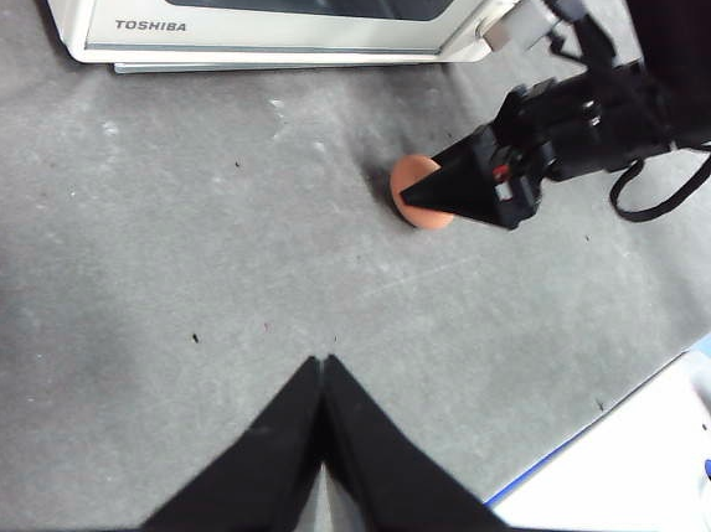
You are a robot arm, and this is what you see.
From the jaws, how far left or right is the blue-edged white sheet at (624, 459)? Round it. Say it as you would aloud.

right: twenty-two centimetres

how much to nudge the hand left or right for the egg at (403, 175)
Round it. Say it as you would aloud.

right: six centimetres

the depth at the blue-edged white sheet at (624, 459)? Round it. Say it as you would aloud.

forty-two centimetres

In camera terms, does the TCP go up or down to point at the blue-edged white sheet at (624, 459)?

down

